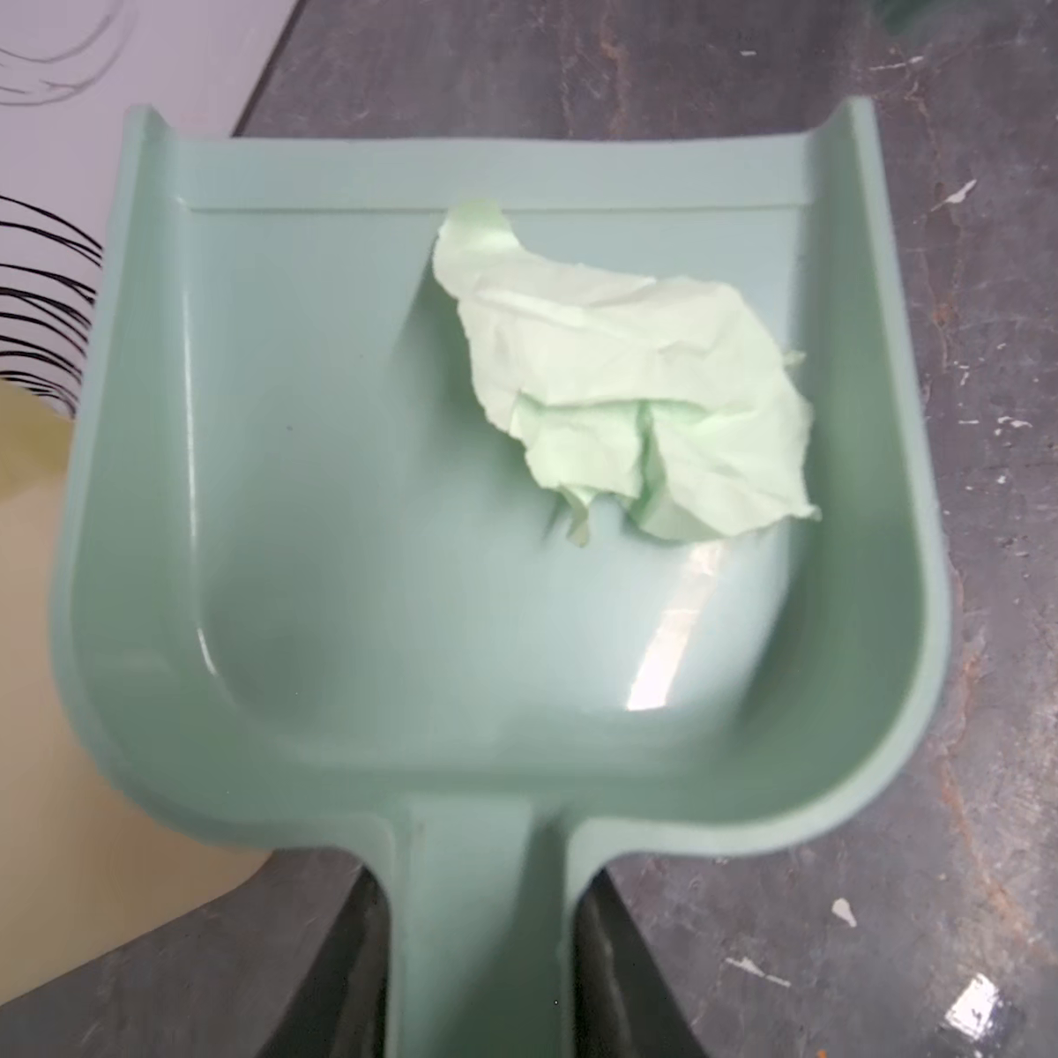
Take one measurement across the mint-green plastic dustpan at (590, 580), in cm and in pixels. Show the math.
Physical size ≈ 13.9 cm
Edges: (55, 588), (944, 575)
Apparent size = √((944 − 55)² + (588 − 575)²) = 889 px
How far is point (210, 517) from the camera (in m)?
0.122
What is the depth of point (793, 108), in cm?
34.1
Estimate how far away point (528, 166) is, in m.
0.122
